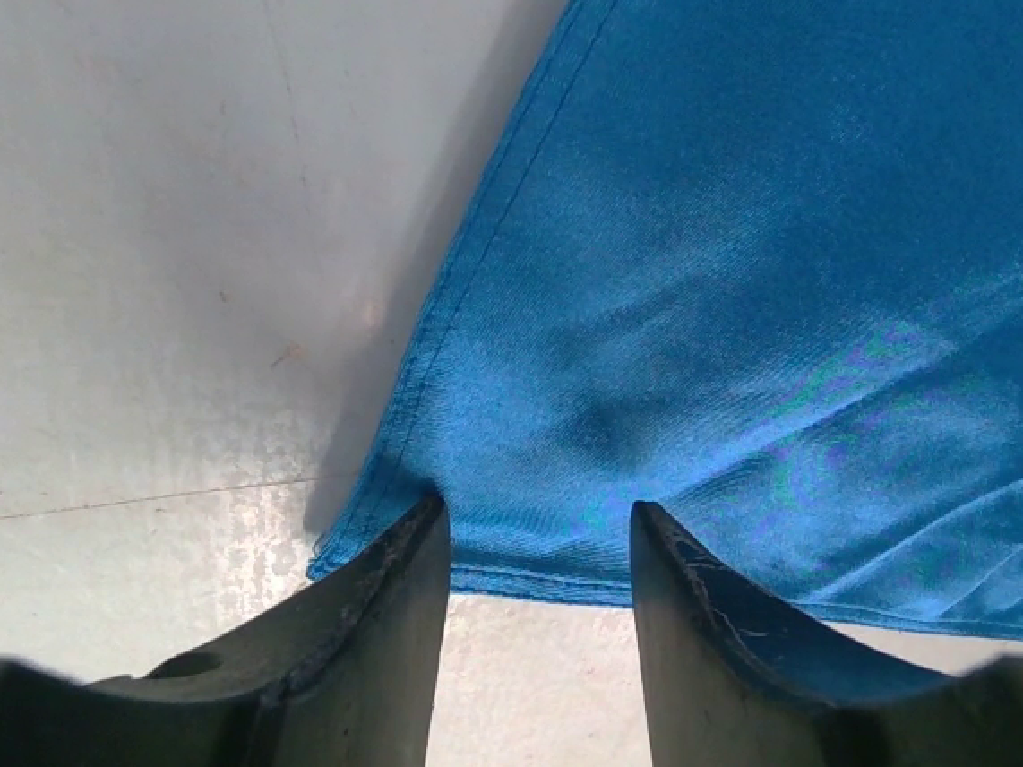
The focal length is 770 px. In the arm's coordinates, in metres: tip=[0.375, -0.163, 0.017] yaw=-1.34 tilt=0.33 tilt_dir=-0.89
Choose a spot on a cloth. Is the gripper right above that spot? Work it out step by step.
Cloth: pixel (862, 301)
Spot straight below the gripper: (523, 489)
Gap right in the picture ≈ 0.068 m
Gap up in the picture ≈ 0.032 m
Picture right, in the arm's axes = (cos(yaw), sin(yaw)) = (cos(-1.34), sin(-1.34)) = (0.229, -0.973)
Picture up, in the arm's axes = (-sin(yaw), cos(yaw)) = (0.973, 0.229)
Move = gap right × picture right + gap up × picture up = 0.068 × (0.229, -0.973) + 0.032 × (0.973, 0.229) = (0.047, -0.059) m
Target = tip + move = (0.375, -0.163) + (0.047, -0.059) = (0.422, -0.222) m
Length of the move = √(0.047² + (-0.059)²) = 0.075 m
Lined up (within 0.02 m)? 0.075 ≥ 0.02, so no
